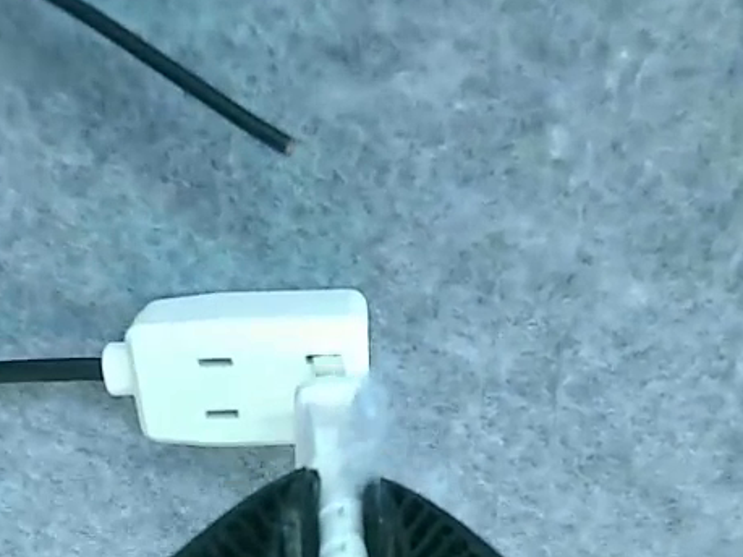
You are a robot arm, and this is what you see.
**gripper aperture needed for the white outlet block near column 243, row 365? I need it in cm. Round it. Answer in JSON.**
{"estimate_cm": 3}

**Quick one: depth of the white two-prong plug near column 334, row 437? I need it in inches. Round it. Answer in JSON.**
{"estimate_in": 5}

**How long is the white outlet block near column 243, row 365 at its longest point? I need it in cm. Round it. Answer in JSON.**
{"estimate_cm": 6}

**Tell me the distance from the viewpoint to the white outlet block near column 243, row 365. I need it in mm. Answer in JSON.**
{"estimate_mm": 147}

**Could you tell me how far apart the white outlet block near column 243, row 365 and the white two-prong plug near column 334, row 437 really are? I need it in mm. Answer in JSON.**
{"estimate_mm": 28}

